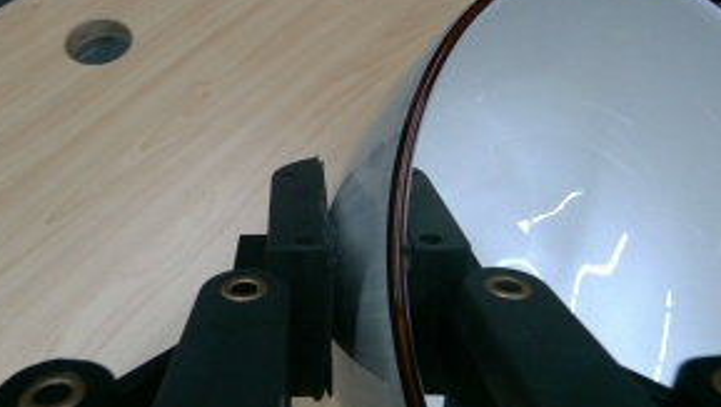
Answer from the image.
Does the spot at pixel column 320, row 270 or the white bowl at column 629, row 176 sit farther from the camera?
The white bowl at column 629, row 176 is deeper.
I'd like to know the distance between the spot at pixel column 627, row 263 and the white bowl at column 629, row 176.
2.8 centimetres
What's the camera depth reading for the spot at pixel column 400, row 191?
Maybe 8.9 centimetres.
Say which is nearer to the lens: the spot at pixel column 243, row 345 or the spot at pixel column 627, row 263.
That's the spot at pixel column 243, row 345.
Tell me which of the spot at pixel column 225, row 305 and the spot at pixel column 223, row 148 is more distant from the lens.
The spot at pixel column 223, row 148 is further.
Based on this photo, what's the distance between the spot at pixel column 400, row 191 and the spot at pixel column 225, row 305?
Somewhere around 3.4 centimetres.
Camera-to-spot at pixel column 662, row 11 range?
I'd estimate 15.3 centimetres.
